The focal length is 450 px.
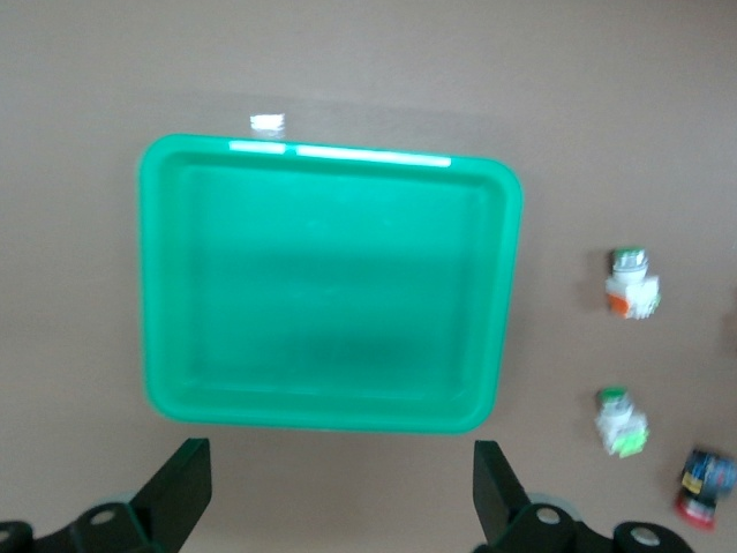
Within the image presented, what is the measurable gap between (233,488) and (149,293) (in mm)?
230

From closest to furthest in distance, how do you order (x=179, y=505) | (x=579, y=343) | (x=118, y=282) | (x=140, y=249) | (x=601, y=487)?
(x=179, y=505)
(x=140, y=249)
(x=118, y=282)
(x=579, y=343)
(x=601, y=487)

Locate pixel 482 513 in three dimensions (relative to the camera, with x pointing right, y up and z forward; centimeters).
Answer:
(3.5, -7.3, 13.6)

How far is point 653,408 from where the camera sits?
473 millimetres

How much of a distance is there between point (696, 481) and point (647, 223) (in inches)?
11.29

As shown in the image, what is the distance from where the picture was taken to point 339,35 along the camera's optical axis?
15.15 inches

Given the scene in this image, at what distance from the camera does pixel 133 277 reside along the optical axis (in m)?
0.420

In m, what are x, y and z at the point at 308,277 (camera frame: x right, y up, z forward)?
(-0.057, -0.001, 0.426)

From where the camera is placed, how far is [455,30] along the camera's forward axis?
388 millimetres

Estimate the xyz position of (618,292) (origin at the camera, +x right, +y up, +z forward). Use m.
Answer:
(0.242, -0.016, 0.428)

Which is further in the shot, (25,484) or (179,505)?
(25,484)

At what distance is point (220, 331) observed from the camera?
43.4cm

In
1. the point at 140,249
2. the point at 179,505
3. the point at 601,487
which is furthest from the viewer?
the point at 601,487

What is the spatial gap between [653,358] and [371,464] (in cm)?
31.6

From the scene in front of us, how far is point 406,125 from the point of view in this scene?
0.403m

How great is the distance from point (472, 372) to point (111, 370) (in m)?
0.356

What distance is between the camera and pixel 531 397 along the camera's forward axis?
0.465m

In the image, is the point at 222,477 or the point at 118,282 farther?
the point at 222,477

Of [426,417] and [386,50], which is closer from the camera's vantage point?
[386,50]

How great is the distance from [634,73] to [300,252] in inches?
13.60

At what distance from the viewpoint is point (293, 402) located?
1.442 ft

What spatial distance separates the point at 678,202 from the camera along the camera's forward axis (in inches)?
16.86

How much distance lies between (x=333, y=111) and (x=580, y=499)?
0.487 meters
